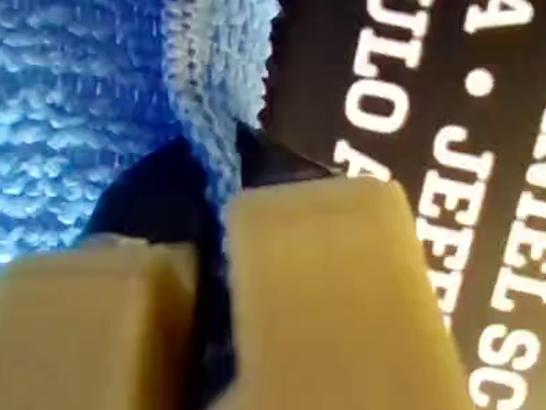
### How far back from the lens is pixel (486, 271) in inches? Round it. Return JSON.
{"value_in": 13}

### What's the z-distance of pixel (523, 336) from the camera in inches? Round it. Return JSON.
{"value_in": 13}

### Can you estimate how far pixel (493, 376) is from pixel (509, 234) in inches? Round it. Return JSON.
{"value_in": 3}

### Pixel (509, 234) is how far from the camera in inches? Round it. Return JSON.
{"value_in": 13}

### Can you tell how far pixel (526, 235) is from the camera in inches? Round it. Return JSON.
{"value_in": 13}

### Let me know the depth of pixel (493, 376). Answer in inches. Round it. Return JSON.
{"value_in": 13}

### Work out how far pixel (413, 55) is from the camera's viewpoint. Answer in inches. Round it. Return JSON.
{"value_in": 13}

